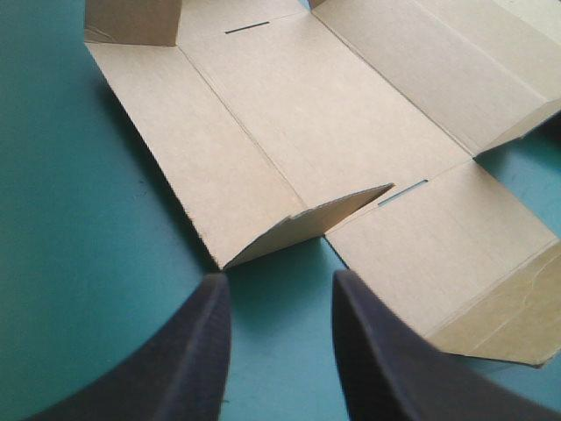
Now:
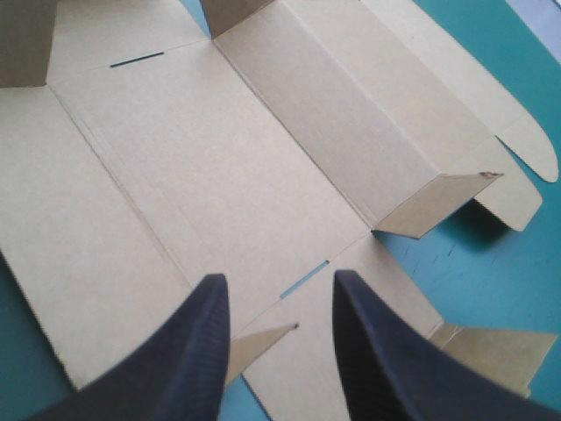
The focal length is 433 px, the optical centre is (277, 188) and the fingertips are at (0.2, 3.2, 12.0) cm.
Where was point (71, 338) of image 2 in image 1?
[197, 204]
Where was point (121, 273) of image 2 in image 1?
[236, 170]
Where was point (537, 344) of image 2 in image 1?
out of view
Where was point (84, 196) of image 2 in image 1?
[206, 117]
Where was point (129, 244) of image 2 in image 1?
[241, 152]
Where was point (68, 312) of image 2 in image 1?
[195, 187]
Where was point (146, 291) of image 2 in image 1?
[257, 186]
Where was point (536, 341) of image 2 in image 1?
out of view
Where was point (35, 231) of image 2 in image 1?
[170, 133]
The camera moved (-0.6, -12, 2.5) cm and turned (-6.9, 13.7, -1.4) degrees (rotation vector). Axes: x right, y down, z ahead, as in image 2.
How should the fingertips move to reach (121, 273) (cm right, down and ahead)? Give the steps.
Match in image 1: (236, 170)
Lens distortion: small
Corrected for the turn = (236, 170) rotated by (6.9, -13.7, 1.4) degrees = (127, 112)
Shift in y = 112 - 273 = -161 px
Pixels from centre = 112 - 188 = -76 px
Depth = (focal length · move down - pixels from centre · move ahead) / shift = (433 · (-12) - (-76) · 2.5) / (-161) = (-5196 - (-190)) / (-161) = -5006 / (-161) = 31.1 cm
Right of the camera = (x - centre x) · depth / focal length = (121 - 277) · 31.1 / 433 = -11.2 cm
Down from the camera = (y - centre y) · depth / focal length = (273 - 188) · 31.1 / 433 = 6.1 cm
From the fingertips = (right, down, depth) - fingertips = (-11.2, 6.1, 31.1) - (0.2, 3.2, 12.0) = (-11.4, 2.9, 19.1) cm
Would closing now pinch that exact spot? no
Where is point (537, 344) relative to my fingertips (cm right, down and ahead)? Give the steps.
Match in image 1: out of view, so can't triangulate
Depth by eye ≈ 29.5 cm
Right of the camera ≈ 17.5 cm
Down from the camera ≈ 10.5 cm
From the fingertips = (right, down, depth) - fingertips = (17.5, 10.5, 29.5) - (0.2, 3.2, 12.0) = (17.3, 7.3, 17.5) cm
Would closing now pinch that exact spot? no
